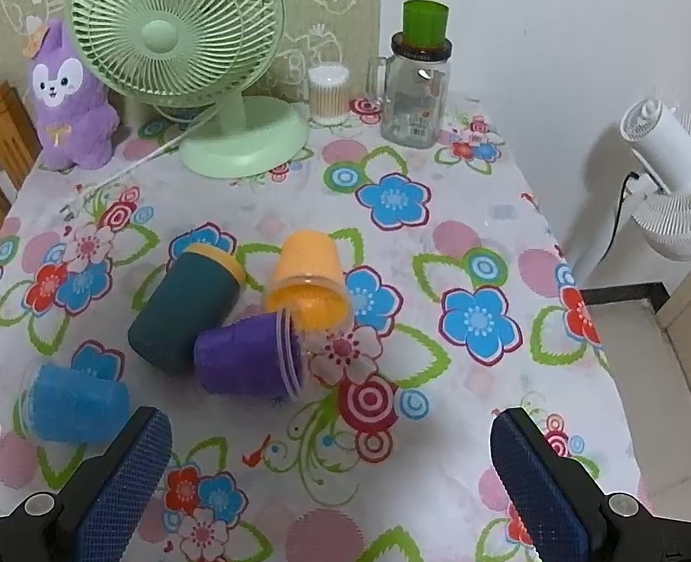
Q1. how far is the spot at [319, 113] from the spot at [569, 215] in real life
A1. approx. 63 cm

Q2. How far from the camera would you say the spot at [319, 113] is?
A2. approx. 58 cm

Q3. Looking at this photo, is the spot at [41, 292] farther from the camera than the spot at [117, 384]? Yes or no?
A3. yes

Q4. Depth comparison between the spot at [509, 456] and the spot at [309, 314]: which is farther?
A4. the spot at [309, 314]

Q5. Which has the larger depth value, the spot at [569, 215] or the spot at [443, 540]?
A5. the spot at [569, 215]

